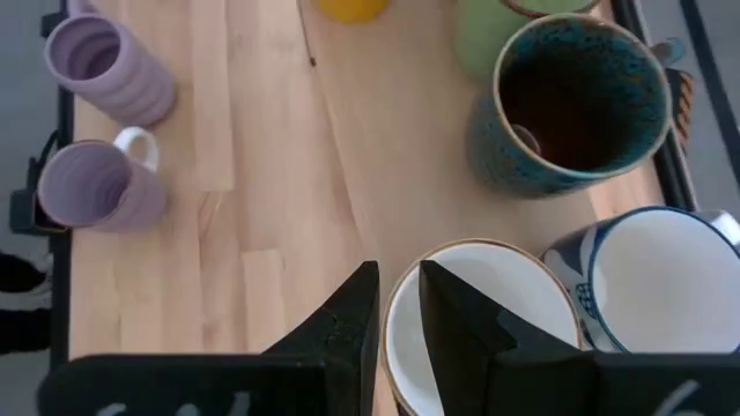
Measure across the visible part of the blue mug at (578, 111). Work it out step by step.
Actual size: about 9.9 cm
Edge pixels: (488, 87), (664, 135)
Size in the image = sqrt((664 - 488)^2 + (135 - 87)^2) = 182 px
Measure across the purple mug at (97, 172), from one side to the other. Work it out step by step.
Actual size: about 9.0 cm
Edge pixels: (92, 140), (108, 231)
Size in the image = sqrt((108 - 92)^2 + (231 - 140)^2) = 92 px
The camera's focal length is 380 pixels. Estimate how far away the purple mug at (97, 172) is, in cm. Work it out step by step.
Distance = focal length * actual size / size in the image = 380 * 9.0 / 92 = 37.2 cm
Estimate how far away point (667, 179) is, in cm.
45.6
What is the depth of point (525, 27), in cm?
21.1
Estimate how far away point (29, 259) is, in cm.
116.2
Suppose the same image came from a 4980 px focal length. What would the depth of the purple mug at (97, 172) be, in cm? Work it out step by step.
Distance = focal length * actual size / size in the image = 4980 * 9.0 / 92 = 487.2 cm
